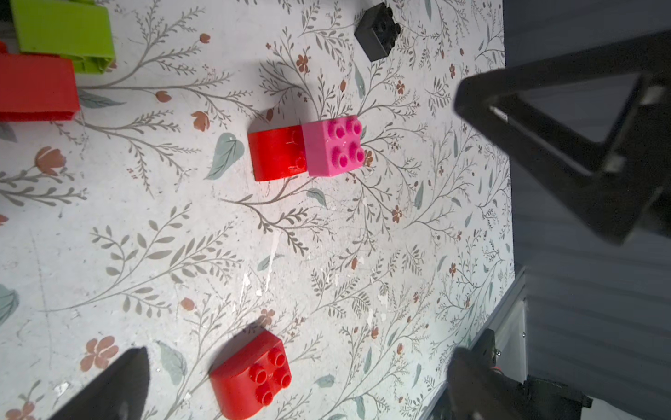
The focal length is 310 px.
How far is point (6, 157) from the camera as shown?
11.4 cm

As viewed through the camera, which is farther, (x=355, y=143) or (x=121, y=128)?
(x=355, y=143)

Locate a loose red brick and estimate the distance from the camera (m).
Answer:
(250, 376), 0.199 m

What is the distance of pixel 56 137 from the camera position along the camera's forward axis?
0.415 ft

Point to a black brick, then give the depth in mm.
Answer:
(378,31), 270 mm

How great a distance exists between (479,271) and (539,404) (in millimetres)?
168

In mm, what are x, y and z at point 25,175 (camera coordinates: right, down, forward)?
(-138, -14, 120)

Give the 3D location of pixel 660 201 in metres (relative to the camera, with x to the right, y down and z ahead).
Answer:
(0.115, -0.004, 0.128)

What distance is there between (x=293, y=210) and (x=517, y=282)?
24.53 inches

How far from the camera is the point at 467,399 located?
94 mm

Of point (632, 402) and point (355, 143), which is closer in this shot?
point (355, 143)

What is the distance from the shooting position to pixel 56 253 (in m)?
0.132

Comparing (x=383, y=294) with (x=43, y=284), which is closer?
(x=43, y=284)

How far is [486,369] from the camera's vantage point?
0.091 metres

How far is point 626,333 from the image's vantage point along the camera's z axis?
65.7 cm

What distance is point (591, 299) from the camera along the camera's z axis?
2.205ft

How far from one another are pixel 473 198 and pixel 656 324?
0.412 m

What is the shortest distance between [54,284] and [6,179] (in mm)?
49

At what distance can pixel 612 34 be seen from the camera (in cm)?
52.2
